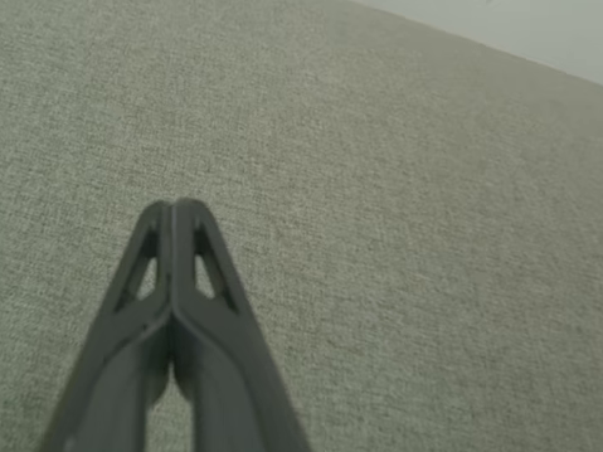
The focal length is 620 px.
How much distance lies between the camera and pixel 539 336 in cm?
23.8

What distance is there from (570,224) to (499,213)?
38 millimetres

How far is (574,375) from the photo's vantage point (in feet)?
0.770

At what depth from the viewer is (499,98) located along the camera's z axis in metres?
0.374

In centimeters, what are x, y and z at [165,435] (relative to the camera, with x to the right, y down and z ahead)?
(-3.5, 5.3, 15.8)

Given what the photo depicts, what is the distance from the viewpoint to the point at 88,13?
0.265 meters

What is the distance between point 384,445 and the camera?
18.6cm

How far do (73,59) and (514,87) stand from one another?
0.915 feet

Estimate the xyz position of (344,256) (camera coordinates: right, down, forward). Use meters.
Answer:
(0.013, 0.011, 0.223)

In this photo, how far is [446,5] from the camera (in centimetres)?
63.7

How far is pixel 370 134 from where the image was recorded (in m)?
0.282

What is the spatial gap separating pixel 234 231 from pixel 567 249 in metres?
0.147

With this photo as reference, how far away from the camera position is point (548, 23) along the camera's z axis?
0.663 m

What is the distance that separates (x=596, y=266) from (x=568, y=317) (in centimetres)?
4.2

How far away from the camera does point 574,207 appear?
31.0cm

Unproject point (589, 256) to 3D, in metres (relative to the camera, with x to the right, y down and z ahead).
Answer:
(0.115, 0.012, 0.286)
